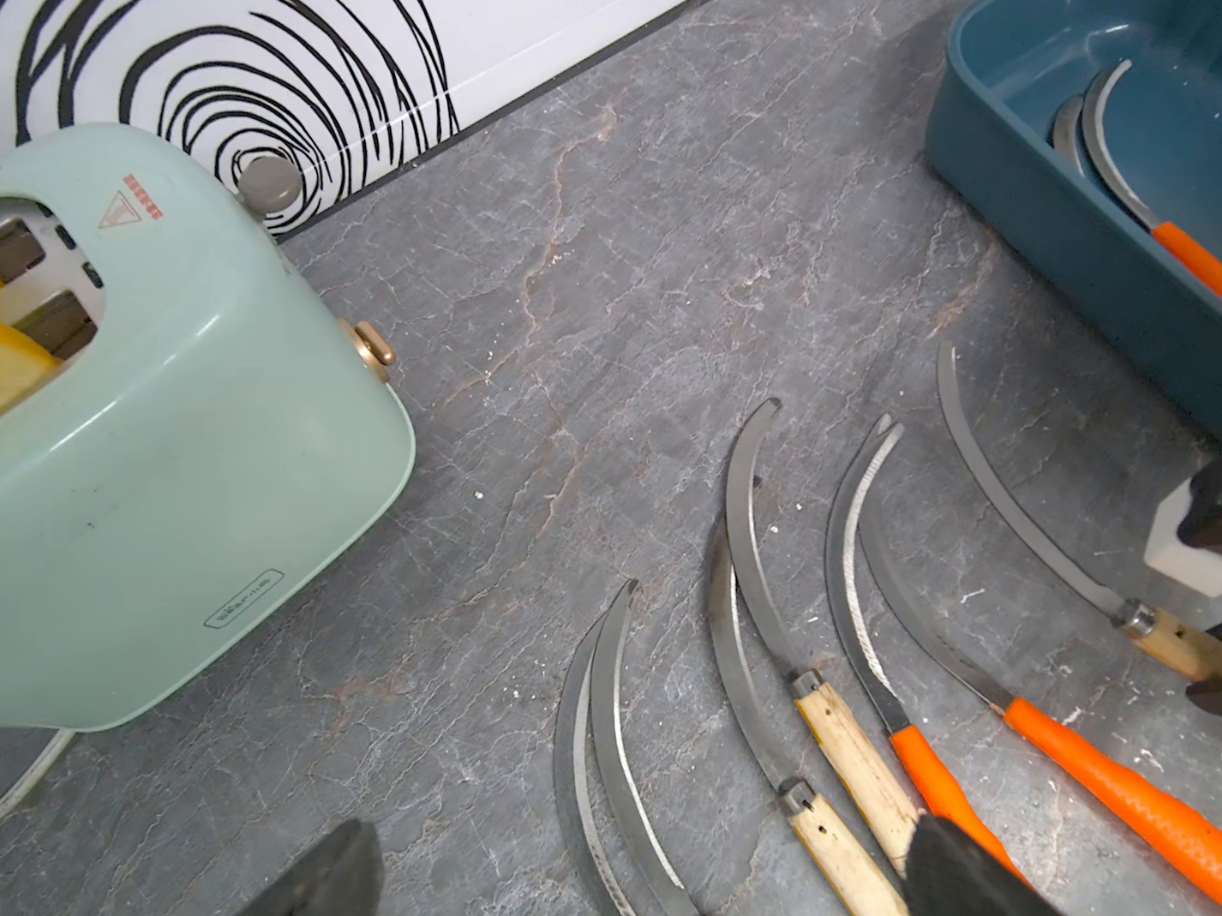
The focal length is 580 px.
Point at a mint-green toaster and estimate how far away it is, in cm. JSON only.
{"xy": [44, 581], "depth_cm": 20.4}
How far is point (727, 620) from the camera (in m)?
0.32
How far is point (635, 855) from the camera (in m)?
0.28
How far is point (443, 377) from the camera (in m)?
0.37
